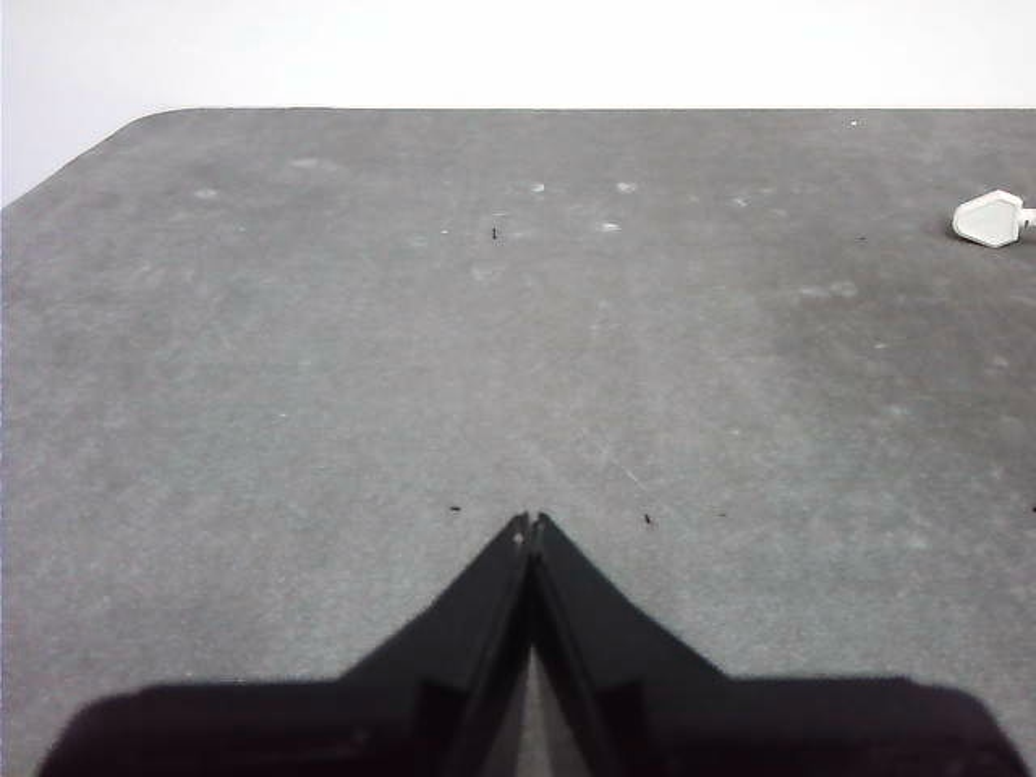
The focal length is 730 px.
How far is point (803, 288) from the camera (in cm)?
40.9
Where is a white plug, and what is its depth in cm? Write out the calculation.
Pixel: (988, 217)
Endpoints: (984, 195), (1005, 244)
Size in the image = sqrt((1005 - 984)**2 + (244 - 195)**2) = 53 px
Physical size ~ 3.3 cm
Depth = focal length * physical size / size in the image = 730 * 3.3 / 53 = 45.5 cm
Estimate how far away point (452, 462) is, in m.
0.296
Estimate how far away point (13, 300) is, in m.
0.403
